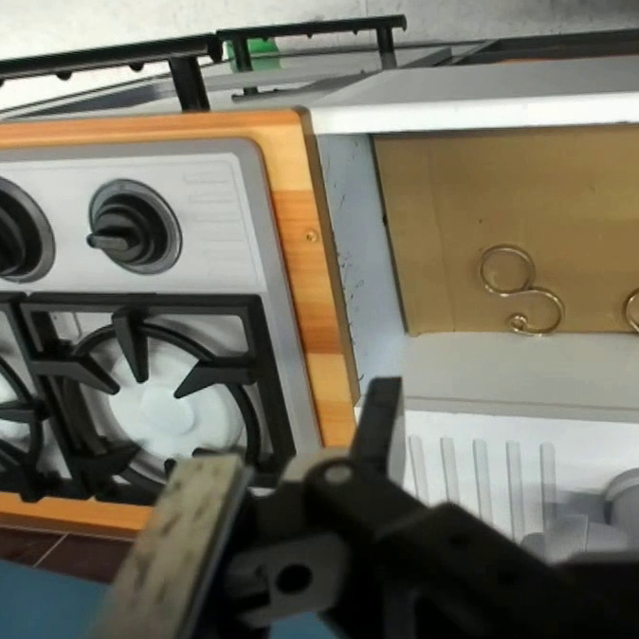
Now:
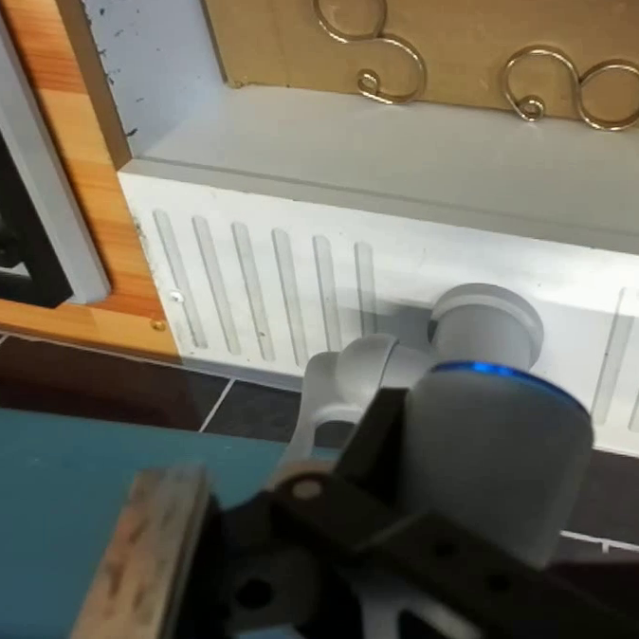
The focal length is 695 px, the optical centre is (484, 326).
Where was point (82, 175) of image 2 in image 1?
[325, 413]
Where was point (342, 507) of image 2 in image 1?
on the gripper
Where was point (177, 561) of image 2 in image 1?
on the gripper
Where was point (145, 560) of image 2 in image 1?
on the gripper
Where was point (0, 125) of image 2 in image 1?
[276, 383]
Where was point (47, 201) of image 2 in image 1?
[300, 435]
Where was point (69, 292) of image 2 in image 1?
hidden
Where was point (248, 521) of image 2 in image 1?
on the gripper
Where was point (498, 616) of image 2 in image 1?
on the gripper
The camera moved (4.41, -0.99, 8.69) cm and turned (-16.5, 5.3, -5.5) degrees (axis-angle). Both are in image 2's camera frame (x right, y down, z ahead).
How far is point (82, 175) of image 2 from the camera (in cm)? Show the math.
Match in image 1: (325, 413)
Lens distortion: small
Corrected for the turn = (325, 413) rotated by (16.5, -5.3, 5.5) degrees = (255, 192)
Shift in x = 255 - 82 = 173 px
Pixels from centre = 255 - 484 = -229 px
Depth = (focal length * move right - pixels from centre * move ahead) / shift = (695 * 4.41 - (-229) * 8.69) / 173 = (3064.95 - (-1990.01)) / 173 = 5054.96 / 173 = 29.2 cm
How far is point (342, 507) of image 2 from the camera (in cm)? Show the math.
Match in image 1: it moves with the camera, so can't triangulate
Depth ~ 10.5 cm
